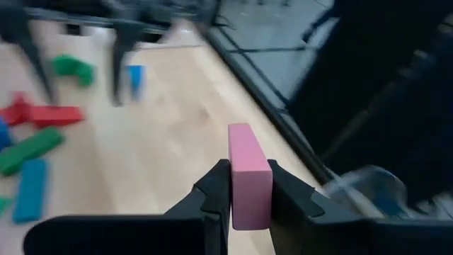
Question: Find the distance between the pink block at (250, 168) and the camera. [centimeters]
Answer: The camera is 8.3 cm from the pink block at (250, 168).

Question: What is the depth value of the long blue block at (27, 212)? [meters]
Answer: Roughly 0.239 m.

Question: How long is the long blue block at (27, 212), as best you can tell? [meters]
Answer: My estimate is 0.073 m.

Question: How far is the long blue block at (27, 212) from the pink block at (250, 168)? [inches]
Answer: Close to 11.0 in.

